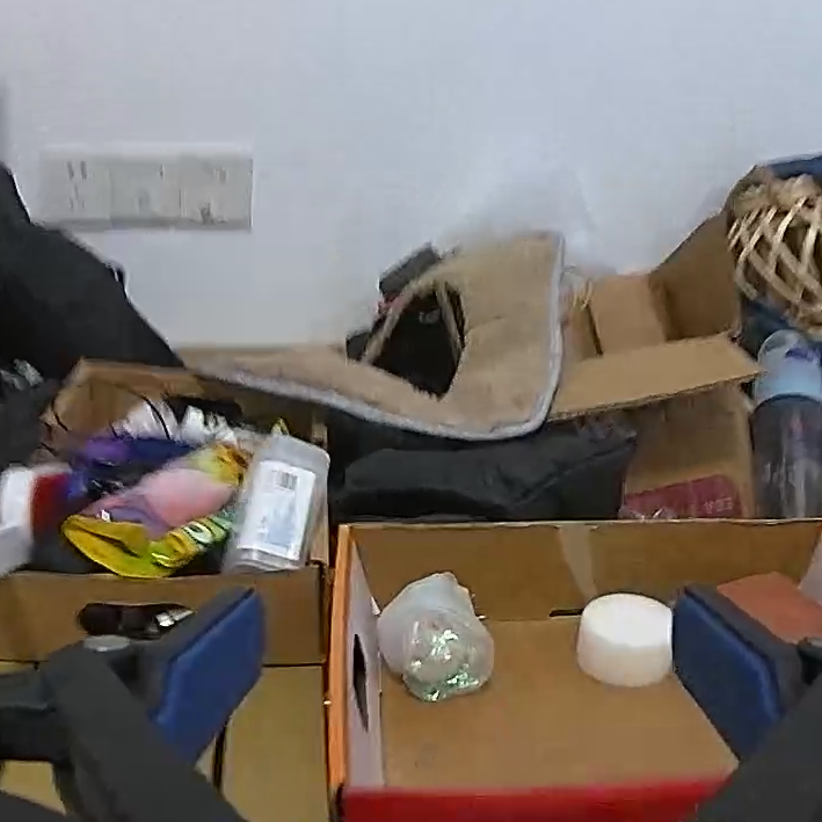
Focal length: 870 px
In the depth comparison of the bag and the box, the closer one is the box.
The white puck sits 18.6 inches from the camera.
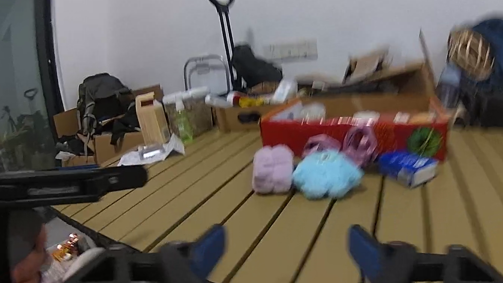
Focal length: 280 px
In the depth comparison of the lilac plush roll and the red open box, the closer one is the lilac plush roll.
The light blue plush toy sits 13.9 inches from the camera.
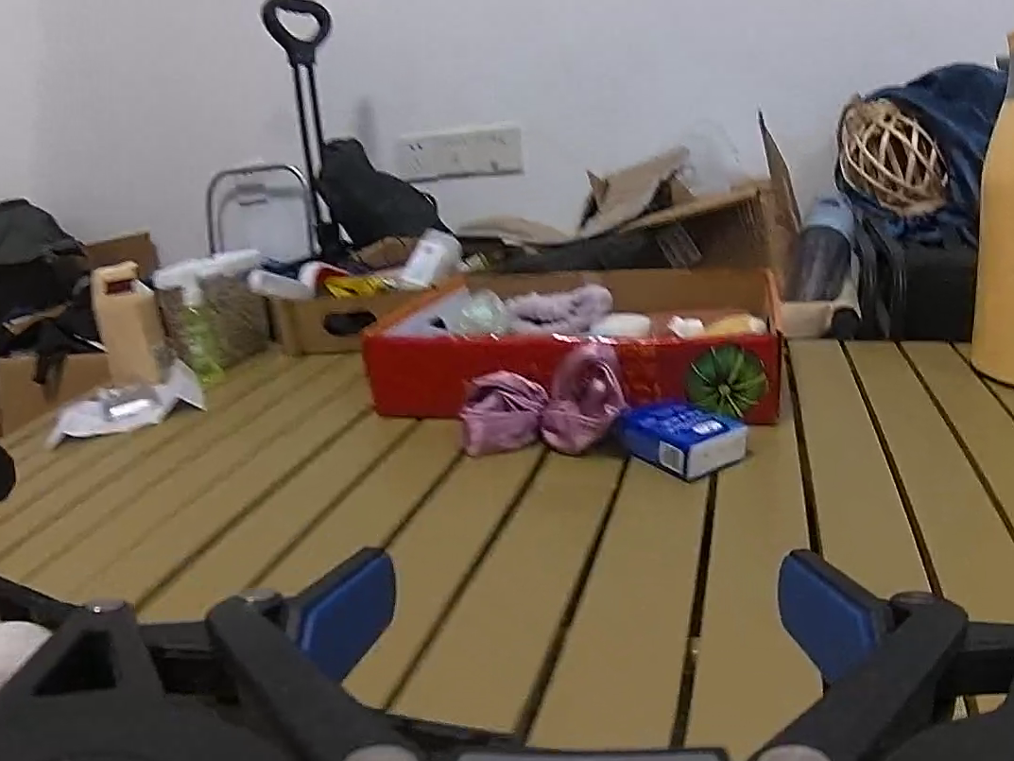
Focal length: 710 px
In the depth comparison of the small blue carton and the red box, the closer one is the small blue carton.
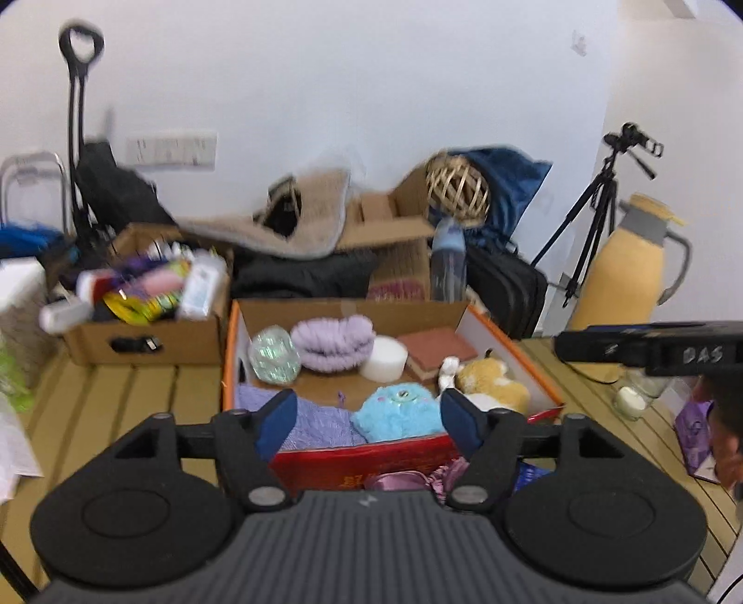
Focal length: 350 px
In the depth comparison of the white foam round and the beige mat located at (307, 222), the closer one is the white foam round.
